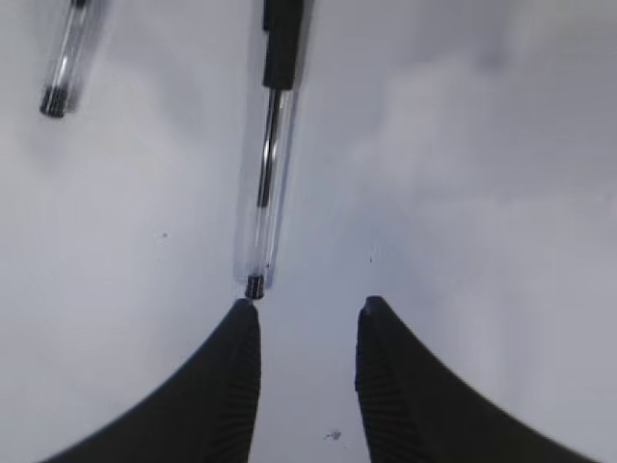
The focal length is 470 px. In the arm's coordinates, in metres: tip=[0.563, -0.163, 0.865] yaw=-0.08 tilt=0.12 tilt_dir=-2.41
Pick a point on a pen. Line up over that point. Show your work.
Pen: pixel (281, 24)
Where the gripper would land: (317, 192)
Gap right in the image ~ -0.012 m
Gap up in the image ~ 0.059 m
Image right, in the arm's axes = (cos(yaw), sin(yaw)) = (cos(-0.08), sin(-0.08)) = (0.997, -0.080)
Image up, in the arm's axes = (-sin(yaw), cos(yaw)) = (0.080, 0.997)
Move = gap right * image right + gap up * image up = -0.012 * (0.997, -0.080) + 0.059 * (0.080, 0.997) = (-0.007, 0.060) m
New position = tip + move = (0.563, -0.163) + (-0.007, 0.060) = (0.556, -0.103) m
Distance to move = sqrt((-0.007)**2 + 0.060**2) = 0.060 m
Lined up already (within 0.02 m)? 0.060 >= 0.02, so no
